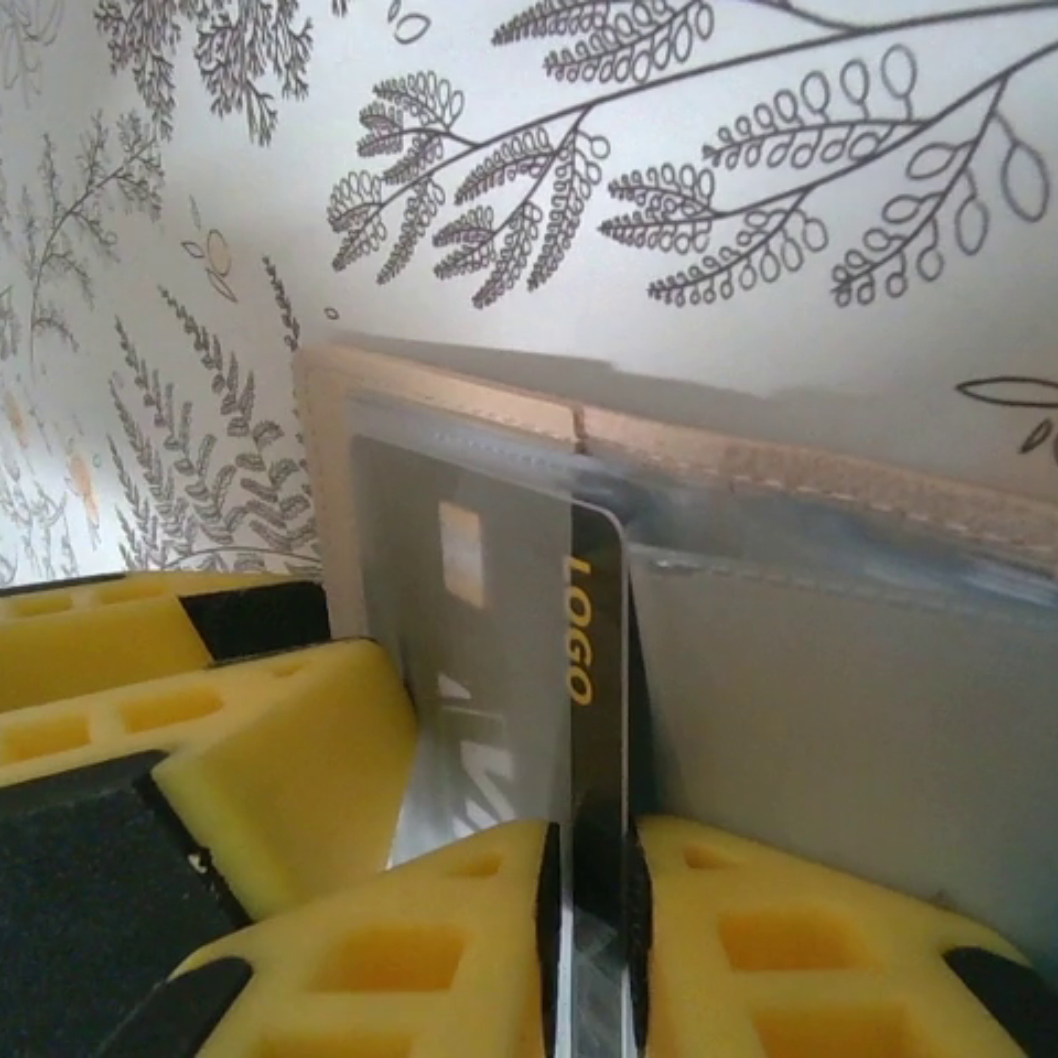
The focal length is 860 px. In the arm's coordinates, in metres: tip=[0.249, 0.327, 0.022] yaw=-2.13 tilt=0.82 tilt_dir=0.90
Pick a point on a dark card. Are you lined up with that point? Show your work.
Dark card: at (477, 662)
Spot straight below the gripper: (592, 856)
Error right in the image ≈ -0.024 m
Error up in the image ≈ 0.013 m
Image right, in the arm's axes = (cos(yaw), sin(yaw)) = (cos(-2.13), sin(-2.13)) = (-0.531, -0.848)
Image up, in the arm's axes = (-sin(yaw), cos(yaw)) = (0.848, -0.531)
Move = error right × image right + error up × image up = -0.024 × (-0.531, -0.848) + 0.013 × (0.848, -0.531) = (0.024, 0.013) m
New position = tip + move = (0.249, 0.327) + (0.024, 0.013) = (0.273, 0.340) m
Length of the move = √(0.024² + 0.013²) = 0.027 m
Lined up (within 0.02 m)? 0.027 ≥ 0.02, so no
